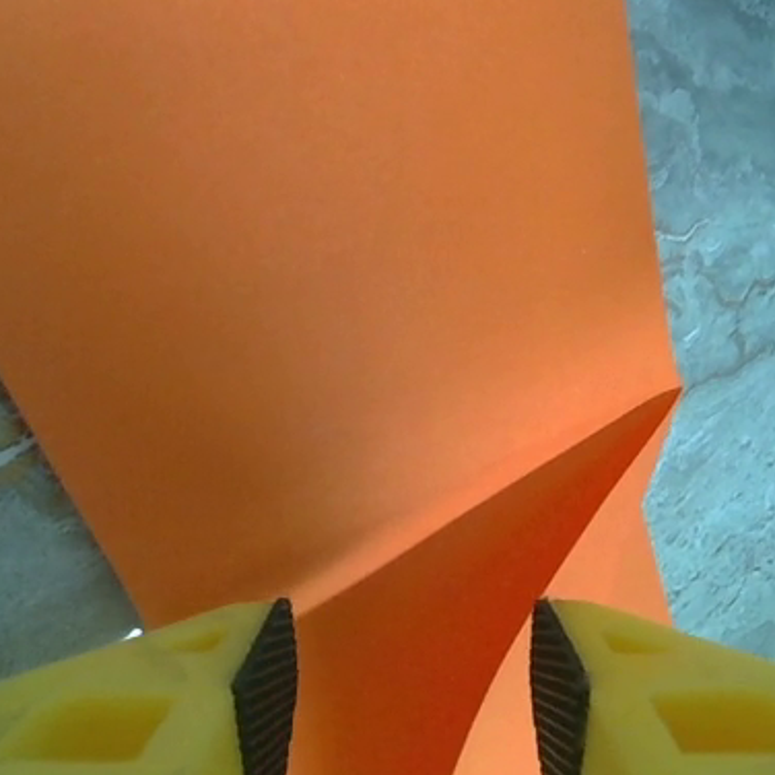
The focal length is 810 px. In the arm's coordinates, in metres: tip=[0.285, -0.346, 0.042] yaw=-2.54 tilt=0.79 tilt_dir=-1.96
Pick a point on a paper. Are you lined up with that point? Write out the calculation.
Paper: pixel (252, 139)
Spot straight below the gripper: (294, 586)
Gap right in the picture: about -0.008 m
Gap up in the picture: about 0.061 m
Picture right, in the arm's axes = (cos(yaw), sin(yaw)) = (cos(-2.54), sin(-2.54)) = (-0.824, -0.566)
Picture up, in the arm's axes = (-sin(yaw), cos(yaw)) = (0.566, -0.824)
Move = gap right * picture right + gap up * picture up = -0.008 * (-0.824, -0.566) + 0.061 * (0.566, -0.824) = (0.041, -0.046) m
Target = tip + move = (0.285, -0.346) + (0.041, -0.046) = (0.326, -0.392) m
Distance to move = sqrt(0.041^2 + (-0.046)^2) = 0.062 m
Lined up (within 0.02 m)? 0.062 >= 0.02, so no
